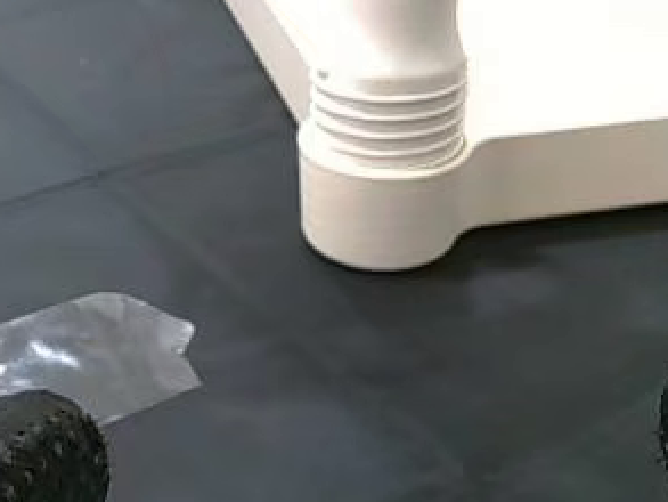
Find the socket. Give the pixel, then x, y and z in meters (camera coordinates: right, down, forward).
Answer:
(386, 167), at (0.014, -0.023, 0.263)

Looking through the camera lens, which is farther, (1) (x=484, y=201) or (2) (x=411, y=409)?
(1) (x=484, y=201)

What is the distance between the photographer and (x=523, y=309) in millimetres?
265

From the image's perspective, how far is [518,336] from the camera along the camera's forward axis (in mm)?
255

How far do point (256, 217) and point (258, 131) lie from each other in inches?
2.64

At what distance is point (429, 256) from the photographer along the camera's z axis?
0.280 meters

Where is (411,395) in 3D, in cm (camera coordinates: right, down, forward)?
(2.0, 3.7, 23.3)

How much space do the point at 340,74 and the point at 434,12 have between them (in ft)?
0.096

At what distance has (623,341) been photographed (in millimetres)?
253

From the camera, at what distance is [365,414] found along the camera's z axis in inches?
8.97

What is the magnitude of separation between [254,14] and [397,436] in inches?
9.76

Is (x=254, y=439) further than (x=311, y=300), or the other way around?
(x=311, y=300)

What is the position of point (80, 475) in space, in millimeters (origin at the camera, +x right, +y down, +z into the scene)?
(-26, 23, 91)

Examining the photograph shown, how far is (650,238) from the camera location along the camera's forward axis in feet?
0.983

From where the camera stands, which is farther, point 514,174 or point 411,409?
point 514,174

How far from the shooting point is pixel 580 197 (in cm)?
30.2

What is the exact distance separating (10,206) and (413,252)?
0.137 meters

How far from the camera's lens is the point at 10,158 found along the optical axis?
34.0cm
